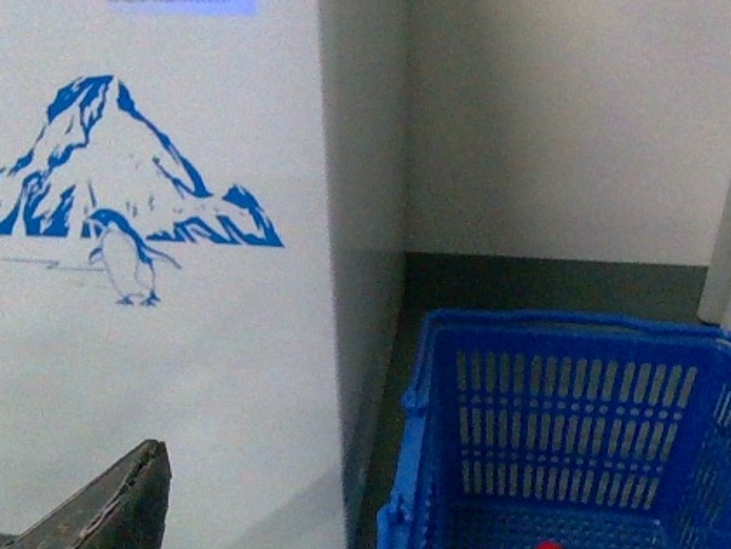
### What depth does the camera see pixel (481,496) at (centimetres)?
77.4 cm

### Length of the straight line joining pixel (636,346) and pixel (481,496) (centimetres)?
25.3 cm

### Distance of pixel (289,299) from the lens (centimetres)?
52.4 cm

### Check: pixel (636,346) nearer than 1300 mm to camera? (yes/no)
Yes

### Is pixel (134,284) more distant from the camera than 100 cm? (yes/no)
No

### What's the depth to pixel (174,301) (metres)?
0.538 m

